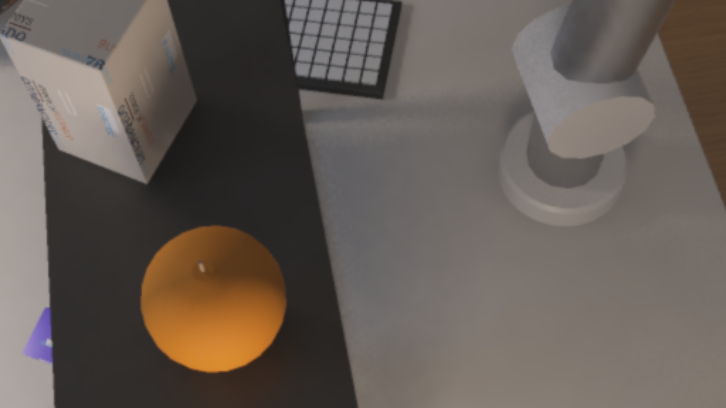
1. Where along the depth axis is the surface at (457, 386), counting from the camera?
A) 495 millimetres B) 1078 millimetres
B
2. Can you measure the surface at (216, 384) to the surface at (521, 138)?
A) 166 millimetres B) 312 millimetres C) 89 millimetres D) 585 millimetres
D
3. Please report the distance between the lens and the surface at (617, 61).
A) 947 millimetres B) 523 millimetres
A
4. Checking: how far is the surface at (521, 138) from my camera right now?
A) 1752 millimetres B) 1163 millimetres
B
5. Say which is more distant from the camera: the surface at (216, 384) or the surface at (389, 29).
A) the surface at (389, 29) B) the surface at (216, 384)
A
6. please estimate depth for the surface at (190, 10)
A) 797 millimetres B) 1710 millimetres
A
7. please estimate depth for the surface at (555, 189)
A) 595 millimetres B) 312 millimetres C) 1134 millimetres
C
